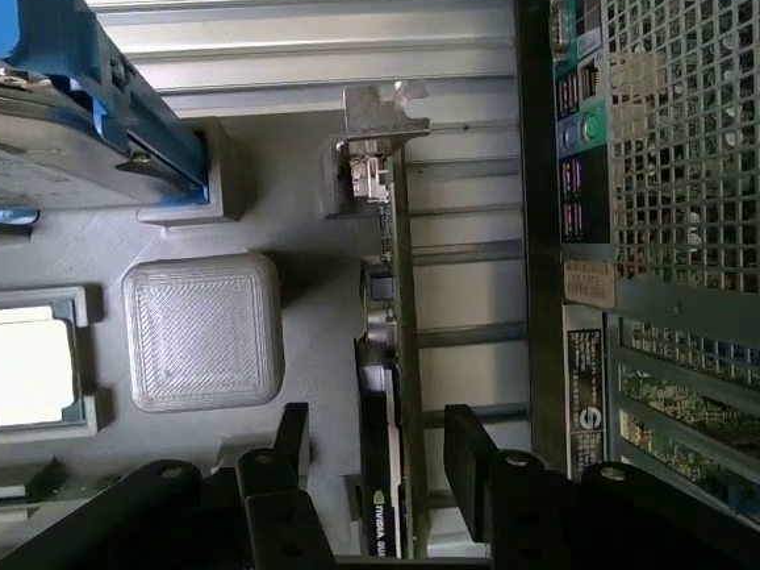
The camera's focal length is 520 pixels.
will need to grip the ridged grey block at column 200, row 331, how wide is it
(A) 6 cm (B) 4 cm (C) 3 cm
C
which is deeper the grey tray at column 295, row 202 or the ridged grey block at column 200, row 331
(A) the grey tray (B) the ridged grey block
A
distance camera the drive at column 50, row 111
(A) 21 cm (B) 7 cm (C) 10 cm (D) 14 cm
C
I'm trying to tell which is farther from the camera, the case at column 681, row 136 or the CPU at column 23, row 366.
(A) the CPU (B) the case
A
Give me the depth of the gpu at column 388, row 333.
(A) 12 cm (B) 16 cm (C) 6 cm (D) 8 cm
B
